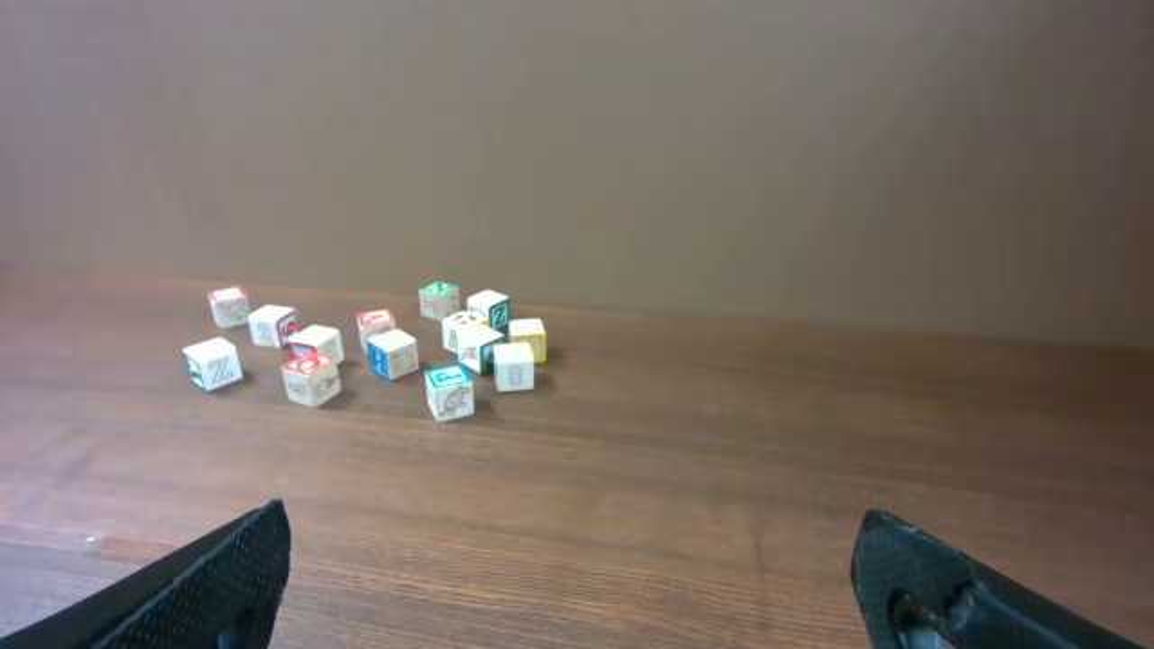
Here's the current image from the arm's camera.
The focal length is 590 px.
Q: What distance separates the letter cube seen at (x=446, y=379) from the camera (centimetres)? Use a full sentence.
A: In this image, the depth of the letter cube seen at (x=446, y=379) is roughly 43.4 cm.
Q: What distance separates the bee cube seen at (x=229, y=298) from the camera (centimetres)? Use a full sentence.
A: In this image, the depth of the bee cube seen at (x=229, y=298) is roughly 56.4 cm.
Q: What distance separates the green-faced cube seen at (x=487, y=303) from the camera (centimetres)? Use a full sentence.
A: In this image, the depth of the green-faced cube seen at (x=487, y=303) is roughly 55.4 cm.
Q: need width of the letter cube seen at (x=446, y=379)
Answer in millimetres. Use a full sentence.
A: The letter cube seen at (x=446, y=379) is roughly 31 mm across.
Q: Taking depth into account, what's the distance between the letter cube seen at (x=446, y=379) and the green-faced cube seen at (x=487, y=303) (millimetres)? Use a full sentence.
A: The segment joining the letter cube seen at (x=446, y=379) and the green-faced cube seen at (x=487, y=303) has a length of 135 mm.
